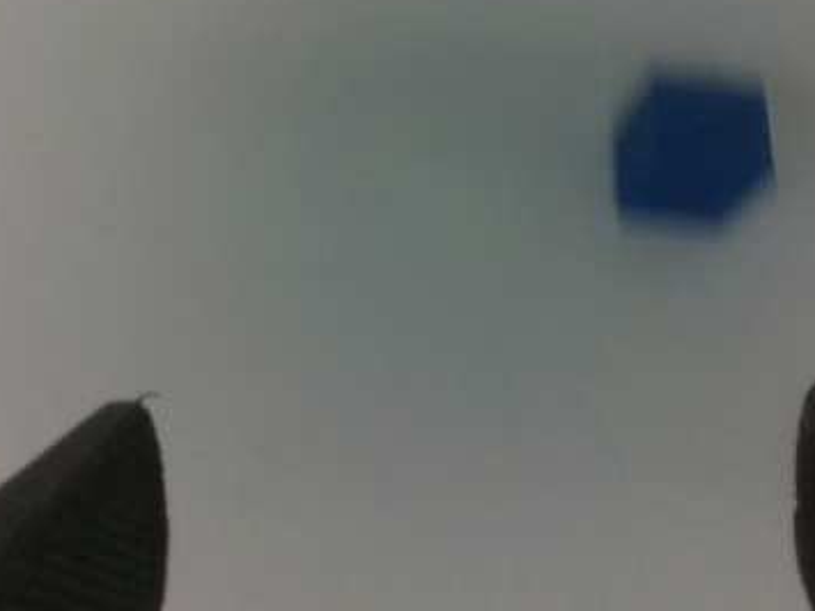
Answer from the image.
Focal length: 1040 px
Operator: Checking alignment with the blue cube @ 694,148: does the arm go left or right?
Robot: Right.
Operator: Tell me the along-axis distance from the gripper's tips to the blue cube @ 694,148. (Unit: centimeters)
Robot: 30.9 cm.
